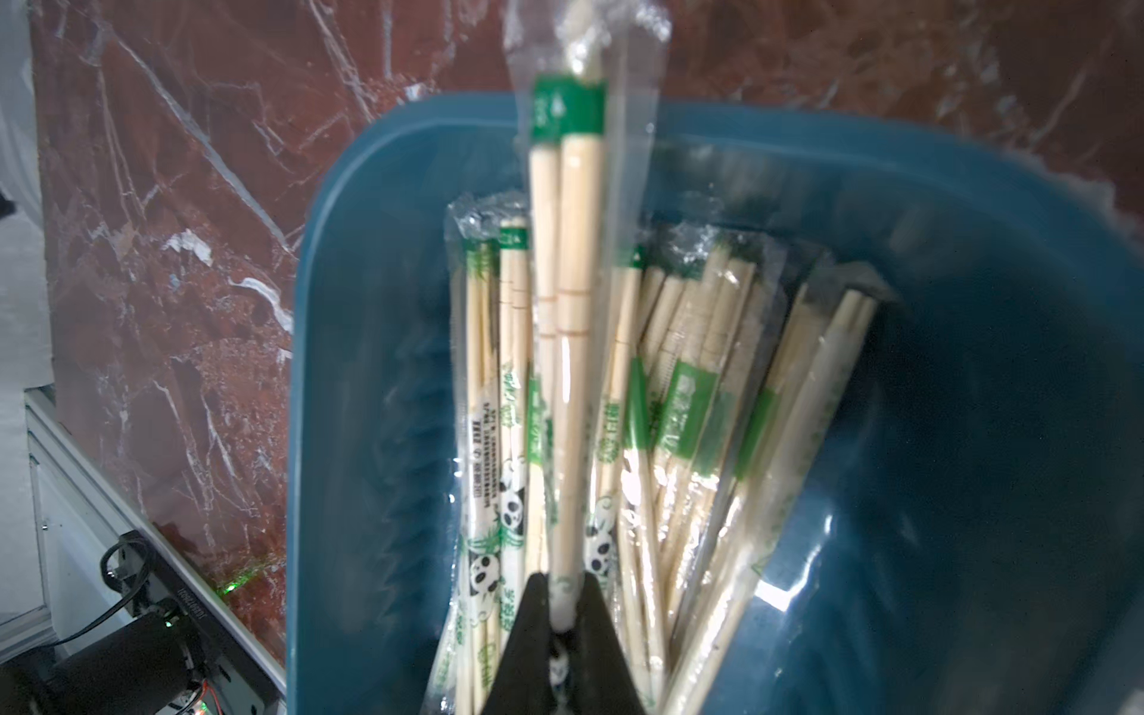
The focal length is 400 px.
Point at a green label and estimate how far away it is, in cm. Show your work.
Pixel: (693, 383)
Opposite edges: (671, 452), (698, 367)
Apparent span = √((698 - 671)² + (452 - 367)²) = 89 px
Real span ≈ 2.6 cm
Depth = focal length × real span / apparent span = 400 × 2.6 / 89 = 11.7 cm
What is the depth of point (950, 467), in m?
0.085
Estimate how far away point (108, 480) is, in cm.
35.2
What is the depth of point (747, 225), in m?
0.104
